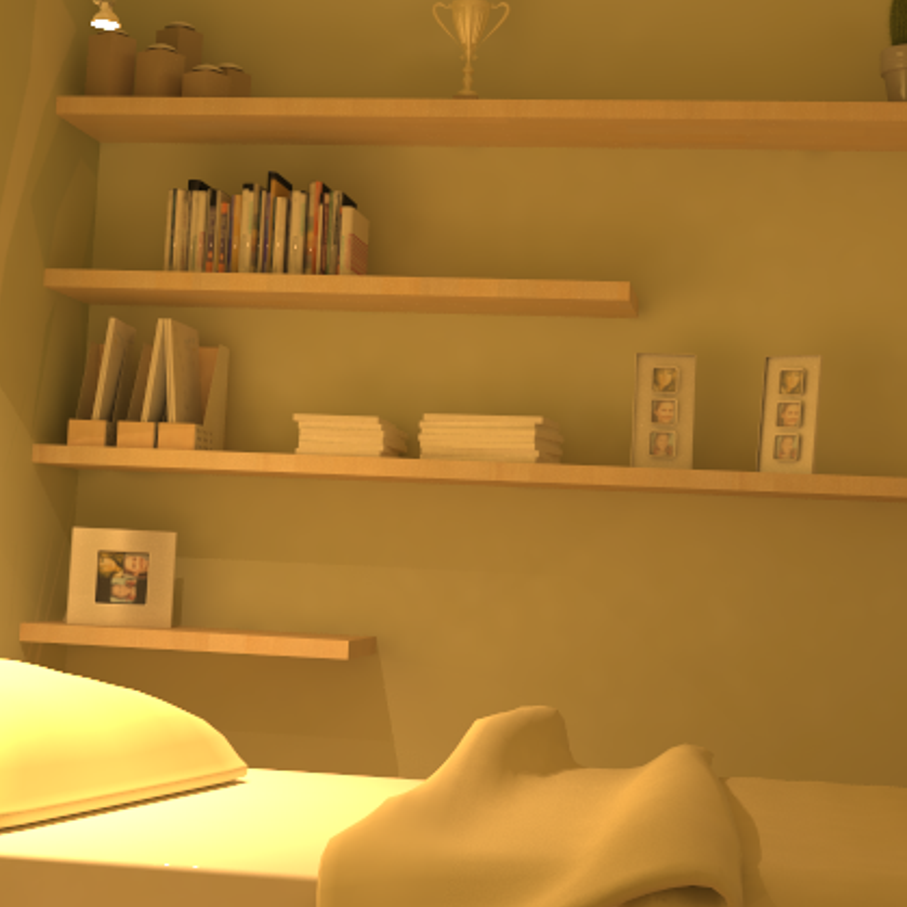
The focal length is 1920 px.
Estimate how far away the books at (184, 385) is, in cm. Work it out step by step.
Edges: (180, 322), (180, 449)
Actual size: about 29.3 cm
Size in pixels = 449 - 322 = 127 px
Distance from the camera = focal length * actual size / size in pixels = 1920 * 29.3 / 127 = 443.0 cm
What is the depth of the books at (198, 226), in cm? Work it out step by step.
Edges: (201, 181), (196, 272)
Actual size: about 21.2 cm
Size in pixels = sqrt((201 - 196)^2 + (272 - 181)^2) = 91 px
Distance from the camera = focal length * actual size / size in pixels = 1920 * 21.2 / 91 = 447.3 cm
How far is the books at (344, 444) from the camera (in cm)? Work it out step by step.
Edges: (298, 444), (406, 447)
Actual size: about 24.5 cm
Size in pixels = sqrt((406 - 298)^2 + (447 - 444)^2) = 108 px
Distance from the camera = focal length * actual size / size in pixels = 1920 * 24.5 / 108 = 435.6 cm
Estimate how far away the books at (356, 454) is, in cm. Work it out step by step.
Edges: (294, 453), (405, 454)
Actual size: about 25.1 cm
Size in pixels = sqrt((405 - 294)^2 + (454 - 453)^2) = 111 px
Distance from the camera = focal length * actual size / size in pixels = 1920 * 25.1 / 111 = 434.2 cm
